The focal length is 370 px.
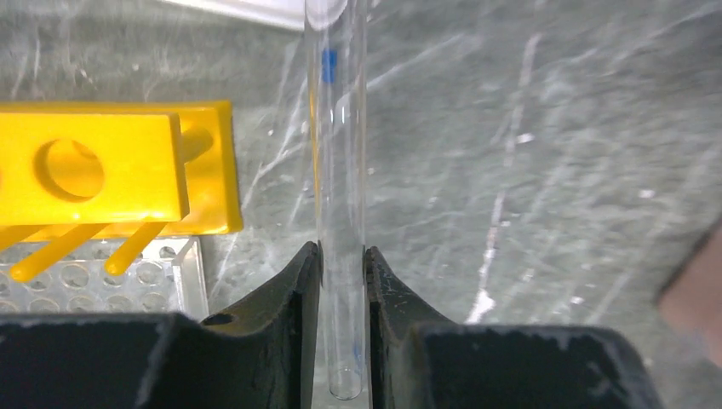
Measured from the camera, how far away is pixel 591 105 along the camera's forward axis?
24.4 centimetres

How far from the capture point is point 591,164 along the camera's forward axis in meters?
0.26

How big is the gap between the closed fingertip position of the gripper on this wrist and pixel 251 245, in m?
0.11

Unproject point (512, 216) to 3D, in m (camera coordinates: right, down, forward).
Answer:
(0.107, 0.006, 0.259)

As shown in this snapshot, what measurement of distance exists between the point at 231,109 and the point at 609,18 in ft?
0.79

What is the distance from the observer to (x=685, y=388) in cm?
33.7

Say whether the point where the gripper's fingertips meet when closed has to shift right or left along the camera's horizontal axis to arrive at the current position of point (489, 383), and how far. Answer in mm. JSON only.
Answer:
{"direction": "right", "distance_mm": 17}

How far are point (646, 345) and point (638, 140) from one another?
7.27 inches

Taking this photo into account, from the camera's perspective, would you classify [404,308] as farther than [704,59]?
No

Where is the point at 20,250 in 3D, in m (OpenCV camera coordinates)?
(-0.202, 0.026, 0.216)

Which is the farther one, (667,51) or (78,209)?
(667,51)

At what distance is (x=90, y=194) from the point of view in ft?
0.43

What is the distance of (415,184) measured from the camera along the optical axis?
9.50 inches

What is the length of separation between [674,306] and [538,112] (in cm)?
19.8

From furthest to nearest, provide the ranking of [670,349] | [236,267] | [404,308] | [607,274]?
1. [670,349]
2. [607,274]
3. [236,267]
4. [404,308]

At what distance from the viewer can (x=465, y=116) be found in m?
0.23

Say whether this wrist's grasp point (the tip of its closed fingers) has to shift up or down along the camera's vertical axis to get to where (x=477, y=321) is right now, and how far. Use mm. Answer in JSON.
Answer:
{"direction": "down", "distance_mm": 71}

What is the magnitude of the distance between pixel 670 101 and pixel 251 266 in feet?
1.01

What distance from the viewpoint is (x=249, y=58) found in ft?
0.67

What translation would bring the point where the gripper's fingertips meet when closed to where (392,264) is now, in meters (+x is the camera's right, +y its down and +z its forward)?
(0.029, 0.023, 0.107)

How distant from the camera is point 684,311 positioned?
10.94 inches

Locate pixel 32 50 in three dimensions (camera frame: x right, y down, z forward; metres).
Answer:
(-0.170, -0.081, 0.189)

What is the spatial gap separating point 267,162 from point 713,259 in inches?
13.19

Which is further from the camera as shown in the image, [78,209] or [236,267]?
[236,267]

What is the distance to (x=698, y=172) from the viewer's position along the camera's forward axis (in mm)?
272

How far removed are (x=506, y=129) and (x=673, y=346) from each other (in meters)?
0.26

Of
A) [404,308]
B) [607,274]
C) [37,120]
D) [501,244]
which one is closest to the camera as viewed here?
[404,308]
